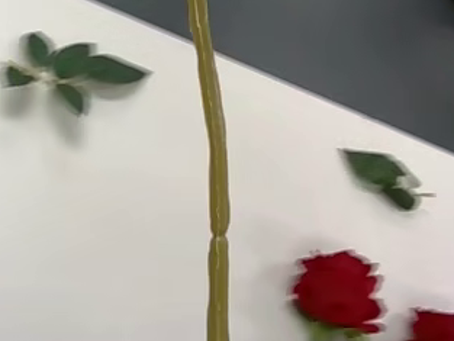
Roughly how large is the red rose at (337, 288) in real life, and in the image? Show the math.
Physical size ≈ 6.6 cm
Endpoints: (295, 281), (371, 294)
Size in the image = sqrt((371 - 295)^2 + (294 - 281)^2) = 77 px
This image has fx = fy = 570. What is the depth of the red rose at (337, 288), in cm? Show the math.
Depth = focal length * physical size / size in the image = 570 * 6.6 / 77 = 48.9 cm
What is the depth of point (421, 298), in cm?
60.3
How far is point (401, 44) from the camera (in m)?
2.33
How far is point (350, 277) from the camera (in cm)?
49.2
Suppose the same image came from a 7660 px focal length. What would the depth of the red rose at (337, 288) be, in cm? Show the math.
Depth = focal length * physical size / size in the image = 7660 * 6.6 / 77 = 656.6 cm
